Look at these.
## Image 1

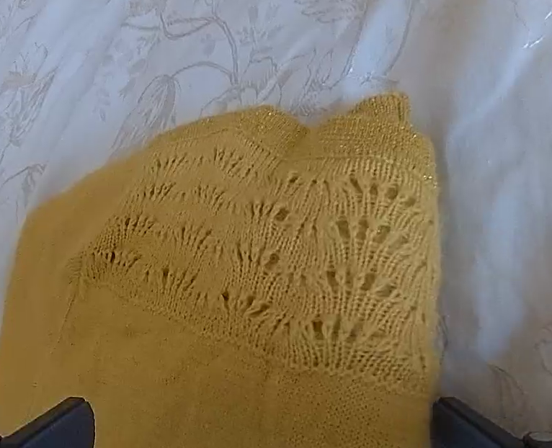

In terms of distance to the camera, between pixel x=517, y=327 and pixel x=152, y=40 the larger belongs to pixel x=152, y=40.
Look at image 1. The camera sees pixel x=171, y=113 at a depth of 23.1 centimeters.
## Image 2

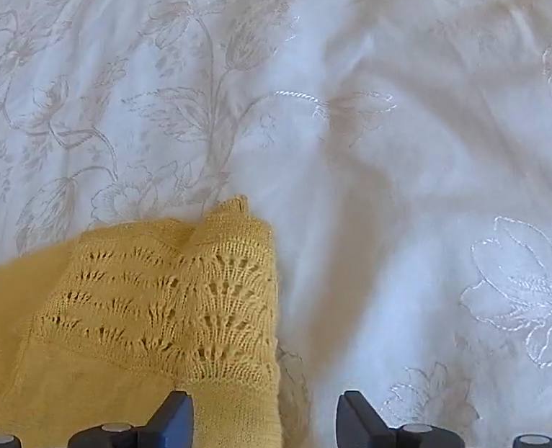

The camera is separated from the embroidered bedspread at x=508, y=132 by 20.7 centimeters.
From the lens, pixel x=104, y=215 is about 27.5 centimeters away.
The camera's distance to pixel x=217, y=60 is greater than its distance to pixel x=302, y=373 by 10.3 centimeters.
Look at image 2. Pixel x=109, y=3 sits 36.9 centimeters from the camera.
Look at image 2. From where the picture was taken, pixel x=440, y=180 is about 20.9 centimeters away.
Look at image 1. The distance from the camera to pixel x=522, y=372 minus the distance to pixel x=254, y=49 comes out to -10.1 centimeters.
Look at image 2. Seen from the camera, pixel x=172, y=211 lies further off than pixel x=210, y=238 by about 3.6 centimeters.
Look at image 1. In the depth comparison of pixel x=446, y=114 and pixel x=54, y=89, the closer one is pixel x=446, y=114.
